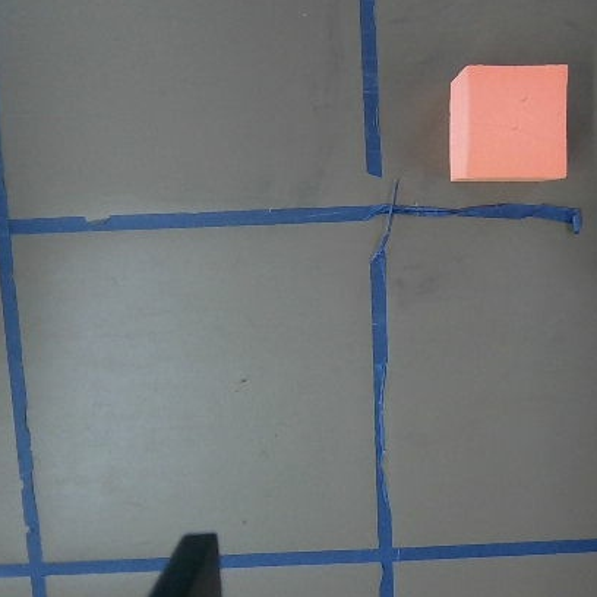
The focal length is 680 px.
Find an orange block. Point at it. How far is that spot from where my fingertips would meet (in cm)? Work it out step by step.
Where the fingertips would meet: at (422, 545), depth: about 16.0 cm
Orange block: at (507, 109), depth: about 38.2 cm
Forward = object depth - fingertip depth = 38.2 - 16.0 = 22.2 cm
Right of the fingertips: about 6.4 cm
Down from the fingertips: about -16.6 cm
Total distance = sqrt(forward^2 + right^2 + down^2) = sqrt(22.2^2 + 6.4^2 + (-16.6)^2) = 28.4 cm
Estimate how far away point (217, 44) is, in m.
0.431
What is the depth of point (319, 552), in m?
0.482
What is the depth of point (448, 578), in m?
0.487
